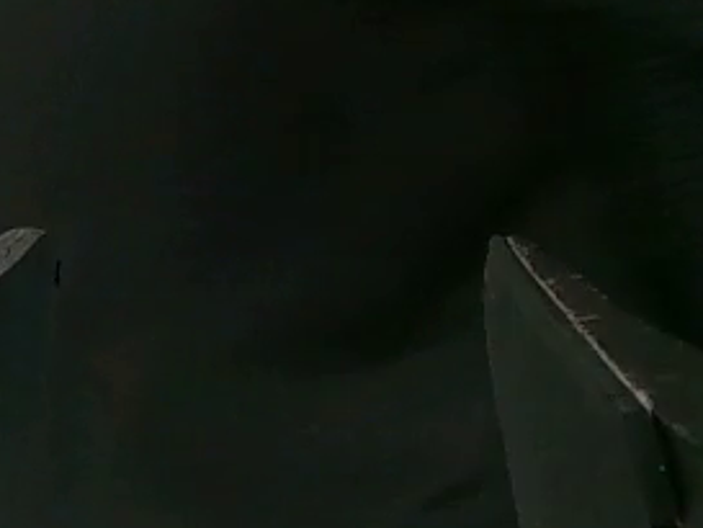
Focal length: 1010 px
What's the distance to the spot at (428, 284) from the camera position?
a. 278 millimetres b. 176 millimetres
a
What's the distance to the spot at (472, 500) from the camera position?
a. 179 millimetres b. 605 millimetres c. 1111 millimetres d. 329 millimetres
d
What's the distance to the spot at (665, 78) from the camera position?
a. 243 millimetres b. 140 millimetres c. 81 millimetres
a
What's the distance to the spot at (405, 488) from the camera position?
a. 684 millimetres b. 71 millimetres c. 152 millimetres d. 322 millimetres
d
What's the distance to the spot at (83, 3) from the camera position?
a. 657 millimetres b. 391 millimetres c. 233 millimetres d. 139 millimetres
c
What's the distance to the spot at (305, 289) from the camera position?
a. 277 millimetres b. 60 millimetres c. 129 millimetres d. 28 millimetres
a
